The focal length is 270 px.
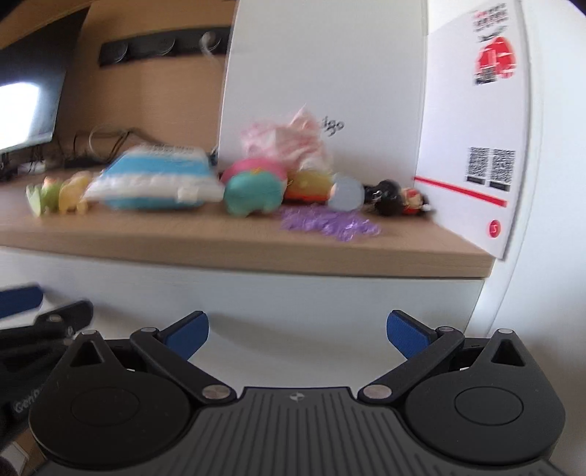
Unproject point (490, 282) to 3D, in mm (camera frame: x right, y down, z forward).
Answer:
(138, 24, 159)

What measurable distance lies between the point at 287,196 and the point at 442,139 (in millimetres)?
159

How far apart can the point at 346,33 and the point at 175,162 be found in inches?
8.40

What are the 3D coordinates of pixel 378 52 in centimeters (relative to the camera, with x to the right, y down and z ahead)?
(8.2, -20.4, 21.7)

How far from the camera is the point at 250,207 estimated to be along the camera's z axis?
167mm

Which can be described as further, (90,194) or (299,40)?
(299,40)

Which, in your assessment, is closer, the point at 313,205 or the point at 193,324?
the point at 193,324

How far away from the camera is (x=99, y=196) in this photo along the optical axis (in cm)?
14.4

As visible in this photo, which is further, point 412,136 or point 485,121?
point 412,136

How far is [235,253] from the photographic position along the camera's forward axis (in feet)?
0.438

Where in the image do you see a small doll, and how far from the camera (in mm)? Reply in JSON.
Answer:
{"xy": [399, 200], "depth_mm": 213}

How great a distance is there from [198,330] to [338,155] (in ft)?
0.685

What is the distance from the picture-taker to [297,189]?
197 mm

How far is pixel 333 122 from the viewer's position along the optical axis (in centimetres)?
24.2

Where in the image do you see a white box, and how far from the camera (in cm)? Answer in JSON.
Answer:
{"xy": [322, 73], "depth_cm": 22.2}

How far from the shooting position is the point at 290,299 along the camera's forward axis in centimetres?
14.3

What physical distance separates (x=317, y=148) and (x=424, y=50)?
187mm

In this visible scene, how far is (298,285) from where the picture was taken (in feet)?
0.460

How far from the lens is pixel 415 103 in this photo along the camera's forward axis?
0.787 feet
